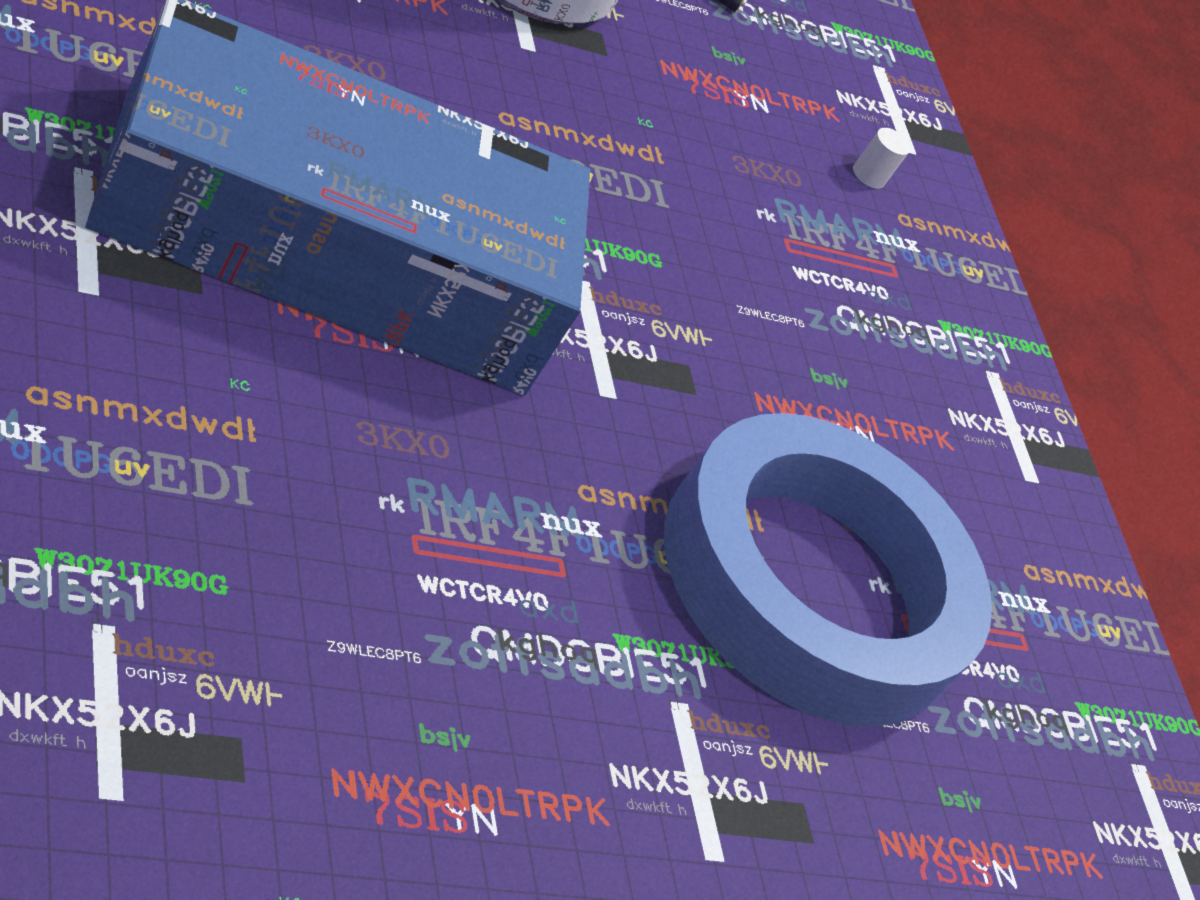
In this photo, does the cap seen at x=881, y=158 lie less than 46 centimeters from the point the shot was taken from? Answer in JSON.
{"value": false}
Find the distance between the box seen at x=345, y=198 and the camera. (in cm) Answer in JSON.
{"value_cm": 72.4}
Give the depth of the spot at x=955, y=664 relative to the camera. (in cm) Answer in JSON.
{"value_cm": 74.4}
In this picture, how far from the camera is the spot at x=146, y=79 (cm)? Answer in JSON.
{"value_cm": 71.8}
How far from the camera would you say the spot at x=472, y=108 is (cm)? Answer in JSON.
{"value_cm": 86.1}
